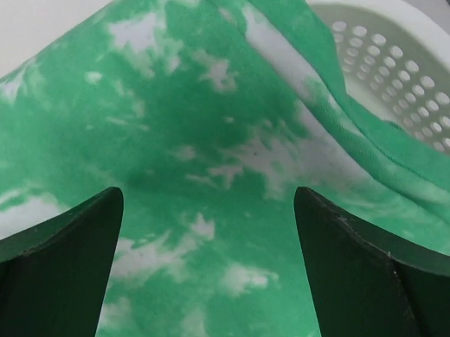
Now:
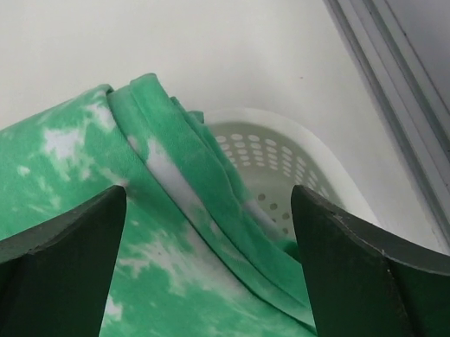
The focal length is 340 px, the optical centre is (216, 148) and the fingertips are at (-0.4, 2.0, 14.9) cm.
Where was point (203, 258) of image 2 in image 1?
[318, 140]
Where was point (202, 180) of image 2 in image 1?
[313, 46]
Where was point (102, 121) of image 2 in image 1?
out of view
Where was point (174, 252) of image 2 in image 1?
[277, 145]
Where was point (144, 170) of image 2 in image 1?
[245, 45]
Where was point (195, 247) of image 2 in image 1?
[309, 129]
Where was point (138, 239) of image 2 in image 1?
[232, 140]
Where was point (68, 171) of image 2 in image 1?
[152, 65]
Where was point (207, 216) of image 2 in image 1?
[324, 89]
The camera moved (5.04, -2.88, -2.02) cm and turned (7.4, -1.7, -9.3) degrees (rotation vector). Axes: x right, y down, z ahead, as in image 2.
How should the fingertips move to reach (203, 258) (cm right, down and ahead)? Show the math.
In image 1: (318, 140)
Lens distortion: small
Without the rotation = (318, 140) rotated by (-7.4, 1.7, 9.3) degrees = (326, 202)
Shift in x = 326 - 203 = 123 px
Pixels from centre = 326 - 216 = 110 px
Depth = (focal length · move right - pixels from centre · move ahead) / shift = (340 · 5.04 - 110 · (-2.02)) / 123 = (1713.6 - (-222.2)) / 123 = 1935.8 / 123 = 15.7 cm
Right of the camera = (x - centre x) · depth / focal length = (203 - 216) · 15.7 / 340 = -0.6 cm
Down from the camera = (y - centre y) · depth / focal length = (258 - 148) · 15.7 / 340 = 5.1 cm
From the fingertips = (right, down, depth) - fingertips = (-0.6, 5.1, 15.7) - (-0.4, 2.0, 14.9) = (-0.2, 3.1, 0.8) cm
Between the fingers? no
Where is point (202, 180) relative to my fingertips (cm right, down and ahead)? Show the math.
In image 1: (313, 46)
Lens distortion: small
Without the rotation = (313, 46) rotated by (-7.4, 1.7, 9.3) degrees = (333, 109)
Shift in x = 333 - 202 = 131 px
Pixels from centre = 333 - 216 = 117 px
Depth = (focal length · move right - pixels from centre · move ahead) / shift = (340 · 5.04 - 117 · (-2.02)) / 131 = (1713.6 - (-236.34)) / 131 = 1949.94 / 131 = 14.9 cm
Right of the camera = (x - centre x) · depth / focal length = (202 - 216) · 14.9 / 340 = -0.6 cm
Down from the camera = (y - centre y) · depth / focal length = (180 - 148) · 14.9 / 340 = 1.4 cm
From the fingertips = (right, down, depth) - fingertips = (-0.6, 1.4, 14.9) - (-0.4, 2.0, 14.9) = (-0.2, -0.6, 0.0) cm
Between the fingers? yes
